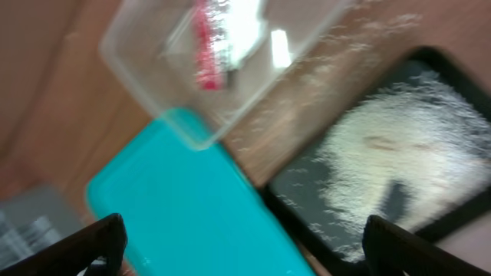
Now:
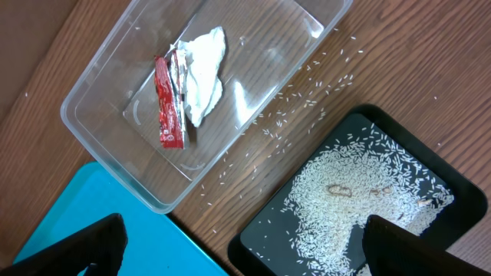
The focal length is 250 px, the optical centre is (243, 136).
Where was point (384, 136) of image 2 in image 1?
[440, 86]
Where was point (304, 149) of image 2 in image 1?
[345, 98]
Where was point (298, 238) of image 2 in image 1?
[328, 189]
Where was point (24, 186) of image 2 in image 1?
[74, 124]
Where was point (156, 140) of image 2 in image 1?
[194, 81]
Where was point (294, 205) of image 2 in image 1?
[328, 156]
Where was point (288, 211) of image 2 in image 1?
[320, 162]
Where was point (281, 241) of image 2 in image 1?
[310, 190]
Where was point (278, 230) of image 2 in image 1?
[309, 179]
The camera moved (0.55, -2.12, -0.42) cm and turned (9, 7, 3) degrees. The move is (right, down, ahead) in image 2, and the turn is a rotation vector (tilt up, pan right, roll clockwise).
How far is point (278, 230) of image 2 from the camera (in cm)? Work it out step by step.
In image 1: (309, 179)
Lens distortion: small
Corrected for the turn = (309, 179) rotated by (-9, -7, -3) degrees = (282, 216)
Shift in y = 216 - 230 = -14 px
Pixels from centre = 216 - 136 = 80 px
Depth = (focal length × move down - pixels from centre × move ahead) / shift = (250 × (-2.12) - 80 × (-0.42)) / (-14) = (-530 - (-33.6)) / (-14) = -496.4 / (-14) = 35.5 cm
